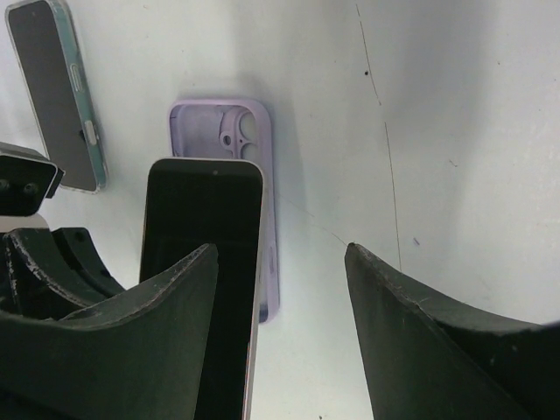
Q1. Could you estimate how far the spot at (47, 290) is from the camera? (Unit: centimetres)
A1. 18.9 centimetres

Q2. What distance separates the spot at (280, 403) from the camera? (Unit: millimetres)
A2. 275 millimetres

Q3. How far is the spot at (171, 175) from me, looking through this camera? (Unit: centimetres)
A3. 18.7 centimetres

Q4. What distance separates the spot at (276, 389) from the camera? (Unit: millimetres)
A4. 271 millimetres

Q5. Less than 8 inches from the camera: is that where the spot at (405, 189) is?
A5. yes

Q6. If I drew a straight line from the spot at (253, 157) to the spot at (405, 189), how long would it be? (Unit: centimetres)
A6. 9.0 centimetres

